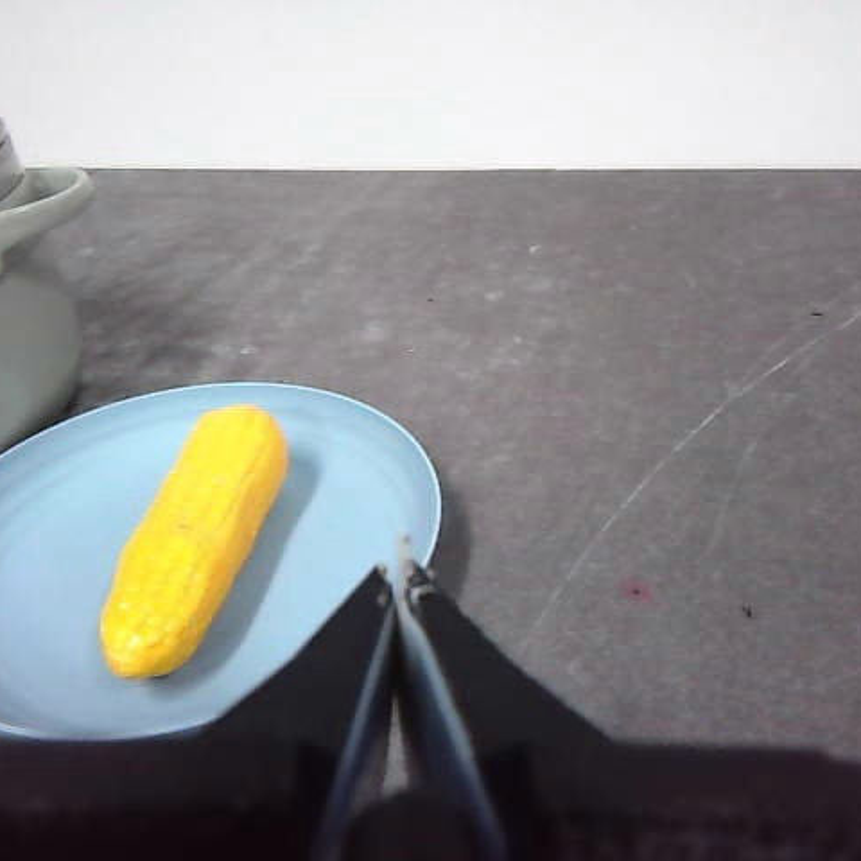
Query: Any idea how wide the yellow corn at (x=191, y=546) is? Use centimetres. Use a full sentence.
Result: The yellow corn at (x=191, y=546) has a width of 3.8 centimetres.
